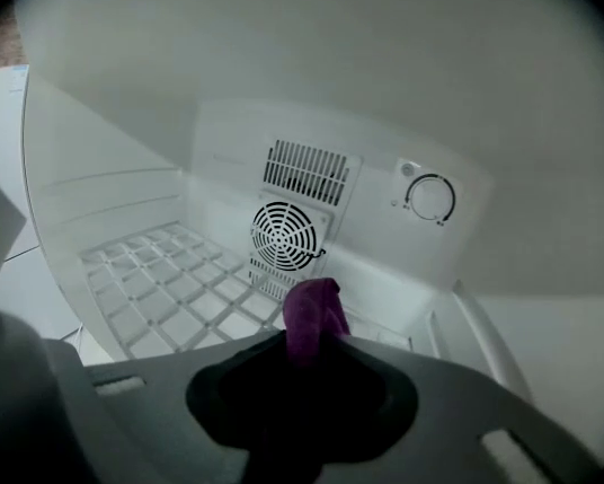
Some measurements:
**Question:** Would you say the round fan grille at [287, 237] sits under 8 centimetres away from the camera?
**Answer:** no

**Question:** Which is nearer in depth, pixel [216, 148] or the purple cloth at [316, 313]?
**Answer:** the purple cloth at [316, 313]

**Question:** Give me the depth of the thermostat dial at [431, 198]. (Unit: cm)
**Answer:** approx. 11.3 centimetres

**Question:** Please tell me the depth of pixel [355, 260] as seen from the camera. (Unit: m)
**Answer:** approx. 0.152 metres

